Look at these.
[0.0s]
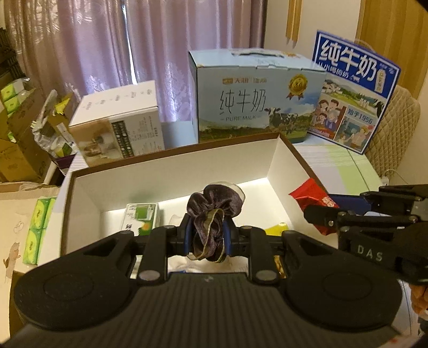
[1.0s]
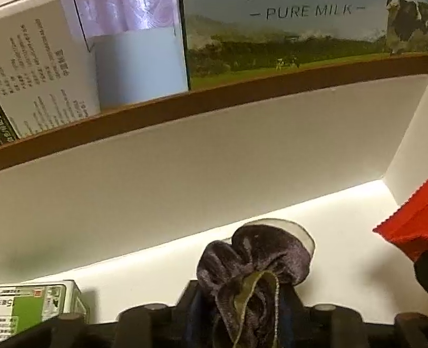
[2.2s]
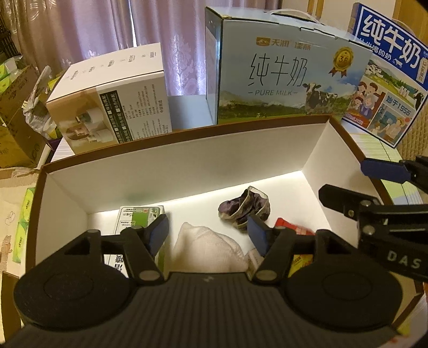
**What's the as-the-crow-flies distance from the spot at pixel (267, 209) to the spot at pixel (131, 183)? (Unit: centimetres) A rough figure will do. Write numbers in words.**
Sixteen centimetres.

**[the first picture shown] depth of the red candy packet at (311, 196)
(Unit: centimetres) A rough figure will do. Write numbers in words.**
Seventeen centimetres.

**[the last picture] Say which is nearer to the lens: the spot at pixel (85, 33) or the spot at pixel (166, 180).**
The spot at pixel (166, 180).

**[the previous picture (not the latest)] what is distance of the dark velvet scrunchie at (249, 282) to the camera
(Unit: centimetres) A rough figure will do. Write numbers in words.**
Thirteen centimetres.

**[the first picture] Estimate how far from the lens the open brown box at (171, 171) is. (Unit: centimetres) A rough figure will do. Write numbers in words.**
Thirty-one centimetres.

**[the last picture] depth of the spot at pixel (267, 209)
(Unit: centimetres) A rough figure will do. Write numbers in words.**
Twenty-one centimetres.

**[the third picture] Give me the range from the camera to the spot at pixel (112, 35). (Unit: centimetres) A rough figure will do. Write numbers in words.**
Ninety-two centimetres.

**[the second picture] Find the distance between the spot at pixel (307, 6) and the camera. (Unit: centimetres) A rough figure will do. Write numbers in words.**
Twenty-four centimetres.

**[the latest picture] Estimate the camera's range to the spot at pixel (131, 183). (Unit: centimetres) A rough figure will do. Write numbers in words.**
Twenty-two centimetres.

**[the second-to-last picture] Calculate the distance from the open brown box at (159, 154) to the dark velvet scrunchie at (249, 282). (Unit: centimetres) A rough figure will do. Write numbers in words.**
Eight centimetres.

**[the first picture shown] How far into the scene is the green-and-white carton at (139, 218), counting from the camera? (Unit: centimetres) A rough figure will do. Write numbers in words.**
Twenty-nine centimetres.

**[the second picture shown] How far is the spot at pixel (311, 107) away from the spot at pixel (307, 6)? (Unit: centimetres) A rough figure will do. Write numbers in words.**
Ten centimetres.

